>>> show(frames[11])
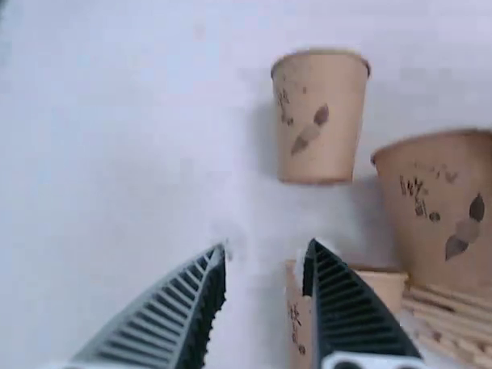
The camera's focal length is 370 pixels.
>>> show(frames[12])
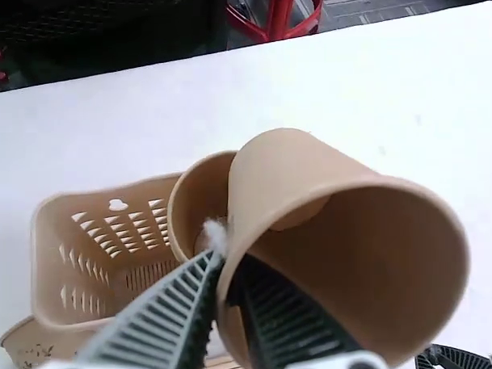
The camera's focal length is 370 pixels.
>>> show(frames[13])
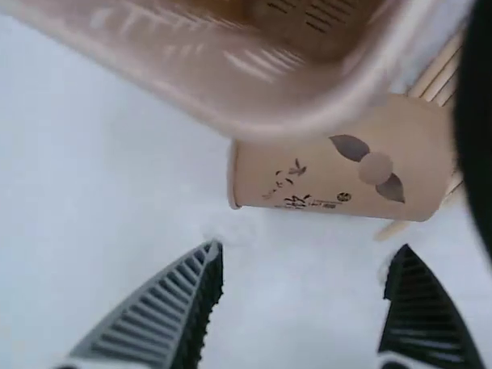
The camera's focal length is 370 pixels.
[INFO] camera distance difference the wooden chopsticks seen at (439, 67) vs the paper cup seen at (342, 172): 35 mm
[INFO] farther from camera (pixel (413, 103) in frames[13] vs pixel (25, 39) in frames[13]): pixel (25, 39) in frames[13]
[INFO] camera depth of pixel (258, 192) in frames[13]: 165 mm
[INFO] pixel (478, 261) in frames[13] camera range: 221 mm
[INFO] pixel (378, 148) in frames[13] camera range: 146 mm
